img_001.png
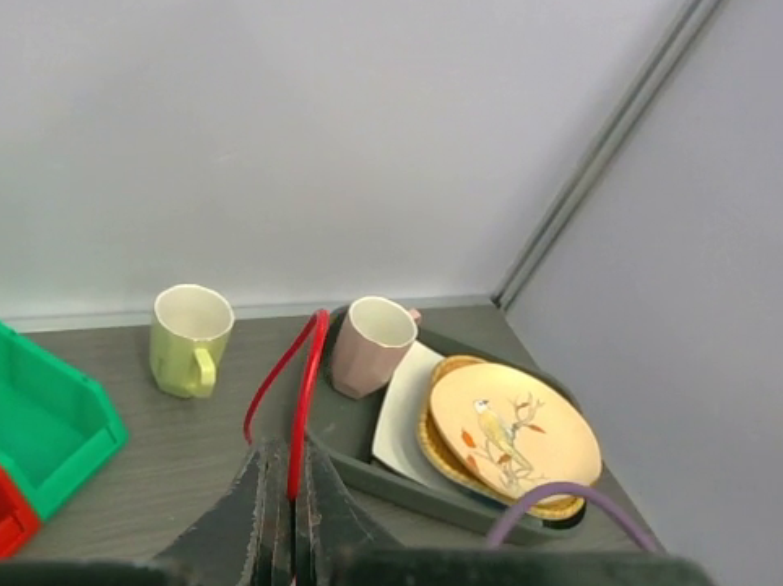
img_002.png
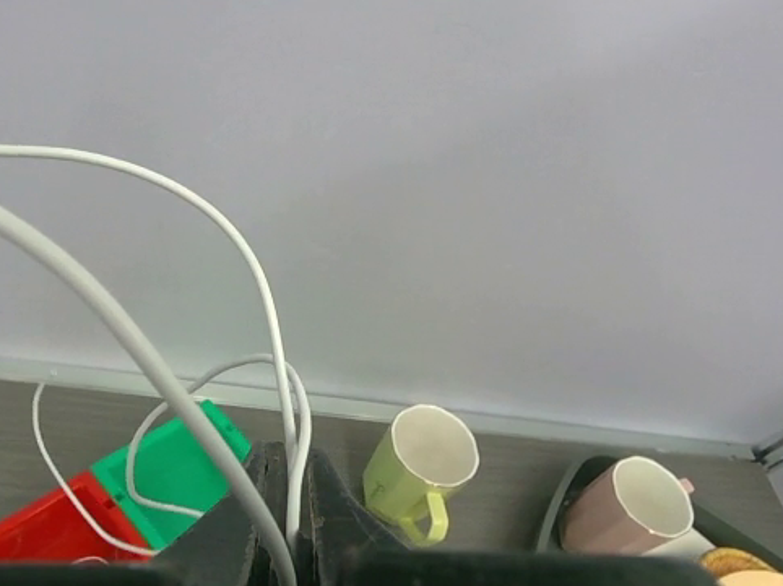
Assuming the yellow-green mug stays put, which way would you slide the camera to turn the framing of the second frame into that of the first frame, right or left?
right
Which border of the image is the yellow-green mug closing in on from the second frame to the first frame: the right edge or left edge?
left edge
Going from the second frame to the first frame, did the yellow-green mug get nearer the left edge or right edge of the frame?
left edge
